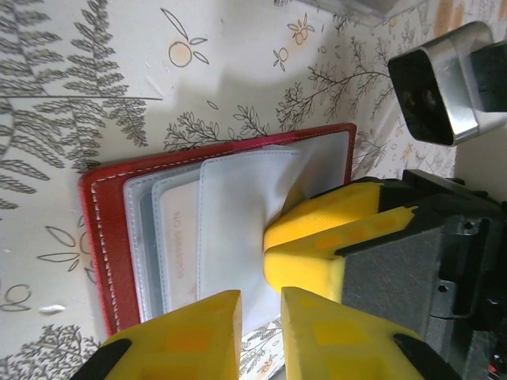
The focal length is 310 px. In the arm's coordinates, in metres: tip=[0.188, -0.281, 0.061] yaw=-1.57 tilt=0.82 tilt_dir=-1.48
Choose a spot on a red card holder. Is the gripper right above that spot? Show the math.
Red card holder: pixel (101, 185)
Going straight down, the gripper lands at: (184, 252)
Gap right in the picture ≈ -0.024 m
Gap up in the picture ≈ 0.035 m
Picture right, in the arm's axes = (cos(yaw), sin(yaw)) = (cos(-1.57), sin(-1.57)) = (0.001, -1.000)
Picture up, in the arm's axes = (-sin(yaw), cos(yaw)) = (1.000, 0.001)
Move = gap right × picture right + gap up × picture up = -0.024 × (0.001, -1.000) + 0.035 × (1.000, 0.001) = (0.035, 0.024) m
Target = tip + move = (0.188, -0.281) + (0.035, 0.024) = (0.223, -0.257) m
Length of the move = √(0.035² + 0.024²) = 0.042 m
Lined up (within 0.02 m)? 0.042 ≥ 0.02, so no
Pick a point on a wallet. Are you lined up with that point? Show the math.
Wallet: pixel (207, 201)
Going straight down, the gripper lands at: (184, 252)
Gap right in the picture ≈ 0.013 m
Gap up in the picture ≈ 0.018 m
Picture right, in the arm's axes = (cos(yaw), sin(yaw)) = (cos(-1.57), sin(-1.57)) = (0.001, -1.000)
Picture up, in the arm's axes = (-sin(yaw), cos(yaw)) = (1.000, 0.001)
Move = gap right × picture right + gap up × picture up = 0.013 × (0.001, -1.000) + 0.018 × (1.000, 0.001) = (0.018, -0.013) m
Target = tip + move = (0.188, -0.281) + (0.018, -0.013) = (0.206, -0.294) m
Length of the move = √(0.018² + (-0.013)²) = 0.022 m
Lined up (within 0.02 m)? 0.022 ≥ 0.02, so no
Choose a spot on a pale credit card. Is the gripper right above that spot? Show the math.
Pale credit card: pixel (178, 201)
Going straight down, the gripper lands at: (184, 252)
Gap right in the picture ≈ 0.000 m
Gap up in the picture ≈ 0.022 m
Picture right, in the arm's axes = (cos(yaw), sin(yaw)) = (cos(-1.57), sin(-1.57)) = (0.001, -1.000)
Picture up, in the arm's axes = (-sin(yaw), cos(yaw)) = (1.000, 0.001)
Move = gap right × picture right + gap up × picture up = 0.000 × (0.001, -1.000) + 0.022 × (1.000, 0.001) = (0.022, 0.000) m
Target = tip + move = (0.188, -0.281) + (0.022, 0.000) = (0.210, -0.281) m
Length of the move = √(0.022² + 0.000²) = 0.022 m
Lined up (within 0.02 m)? 0.022 ≥ 0.02, so no
